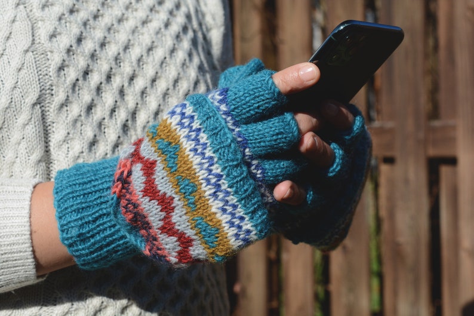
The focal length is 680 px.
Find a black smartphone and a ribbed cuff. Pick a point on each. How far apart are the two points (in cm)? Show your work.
Black smartphone: at (352, 58), depth ≈ 54.8 cm
Ribbed cuff: at (91, 215), depth ≈ 52.9 cm
Gap across the image ≈ 24.2 cm
Depth gap = 54.8 - 52.9 = 1.9 cm
Total distance = √(gap across the image² + depth gap²) = √(24.2² + 1.9²) = 24.3 cm
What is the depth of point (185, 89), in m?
0.64
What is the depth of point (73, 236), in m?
0.52
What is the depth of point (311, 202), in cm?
57.4
